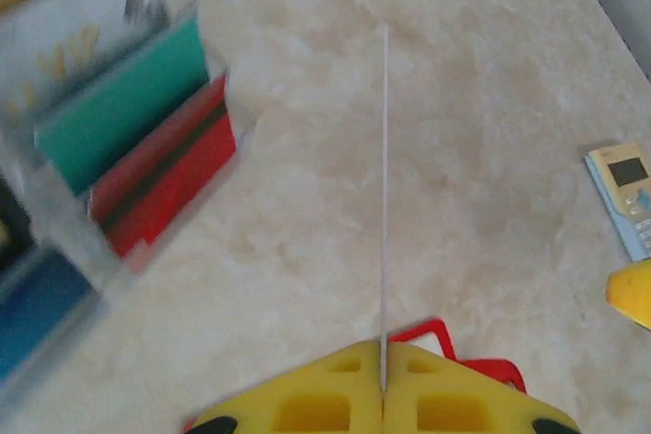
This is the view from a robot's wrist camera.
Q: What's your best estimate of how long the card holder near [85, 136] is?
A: 8.4 cm
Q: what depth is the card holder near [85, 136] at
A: 18.1 cm
